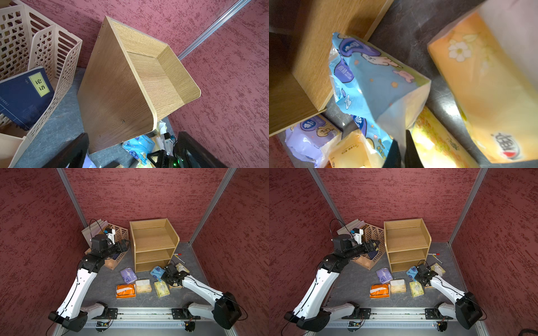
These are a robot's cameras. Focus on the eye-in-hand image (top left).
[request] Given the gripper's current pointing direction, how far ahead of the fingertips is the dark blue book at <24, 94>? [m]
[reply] ~0.181 m
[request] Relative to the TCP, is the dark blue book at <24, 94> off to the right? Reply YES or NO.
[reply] NO
